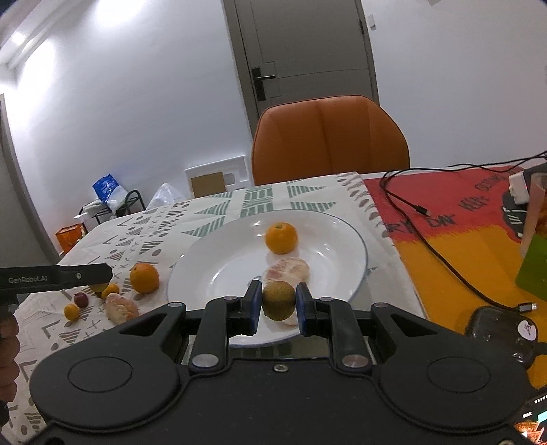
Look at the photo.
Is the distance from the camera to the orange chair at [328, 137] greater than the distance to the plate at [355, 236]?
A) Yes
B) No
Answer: A)
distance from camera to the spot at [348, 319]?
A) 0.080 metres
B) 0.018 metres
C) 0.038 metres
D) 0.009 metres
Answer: A)
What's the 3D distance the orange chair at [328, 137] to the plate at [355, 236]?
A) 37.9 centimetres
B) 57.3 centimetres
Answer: B)
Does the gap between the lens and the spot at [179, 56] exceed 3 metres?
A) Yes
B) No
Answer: B)
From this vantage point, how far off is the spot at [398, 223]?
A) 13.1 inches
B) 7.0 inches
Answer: A)
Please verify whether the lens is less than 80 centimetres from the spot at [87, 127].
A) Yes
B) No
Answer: B)
